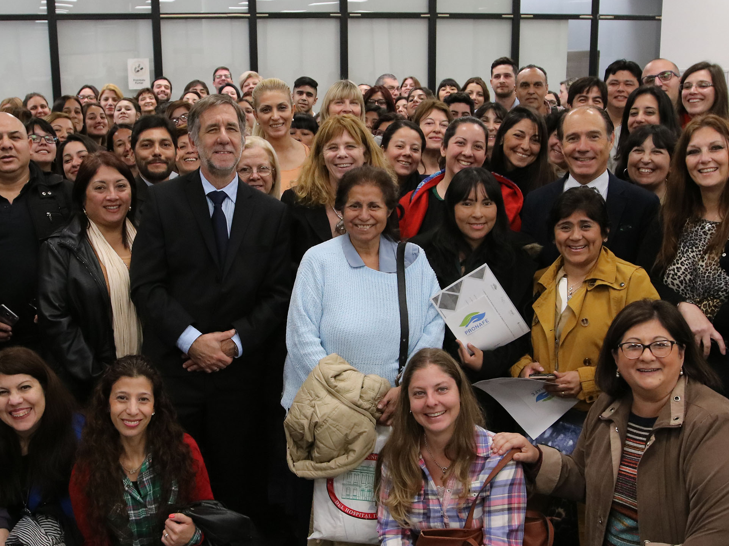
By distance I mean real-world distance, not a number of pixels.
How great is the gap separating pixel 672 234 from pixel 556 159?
141cm

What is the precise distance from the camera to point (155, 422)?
2.91m

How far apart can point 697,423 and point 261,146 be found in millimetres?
2414

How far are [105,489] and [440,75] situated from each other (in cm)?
1016

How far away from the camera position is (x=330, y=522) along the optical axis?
9.66 feet

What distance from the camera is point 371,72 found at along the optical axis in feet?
38.8

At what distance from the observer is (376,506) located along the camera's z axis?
9.48 ft

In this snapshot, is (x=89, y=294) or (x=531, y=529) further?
(x=89, y=294)

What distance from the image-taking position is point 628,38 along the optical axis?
1278 cm

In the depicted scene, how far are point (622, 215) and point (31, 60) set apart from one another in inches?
360

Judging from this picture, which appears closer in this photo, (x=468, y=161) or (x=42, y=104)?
(x=468, y=161)

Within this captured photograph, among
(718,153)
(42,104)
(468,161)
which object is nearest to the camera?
(718,153)

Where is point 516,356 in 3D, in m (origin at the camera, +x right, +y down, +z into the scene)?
(0.57, 0.31, 3.22)

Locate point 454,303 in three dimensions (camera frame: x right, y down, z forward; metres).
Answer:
(0.33, 0.11, 3.17)

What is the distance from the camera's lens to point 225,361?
3248 mm

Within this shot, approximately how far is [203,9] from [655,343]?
9.81 m

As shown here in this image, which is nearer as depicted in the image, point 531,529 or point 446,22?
point 531,529

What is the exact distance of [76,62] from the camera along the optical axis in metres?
10.8

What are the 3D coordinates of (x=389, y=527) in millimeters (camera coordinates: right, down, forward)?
(79, 835, 2788)

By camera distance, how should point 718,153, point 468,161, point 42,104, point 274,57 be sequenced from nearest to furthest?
1. point 718,153
2. point 468,161
3. point 42,104
4. point 274,57

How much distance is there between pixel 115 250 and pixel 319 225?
865 mm

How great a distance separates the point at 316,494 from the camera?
118 inches

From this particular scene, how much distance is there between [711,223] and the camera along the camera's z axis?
3.34 m
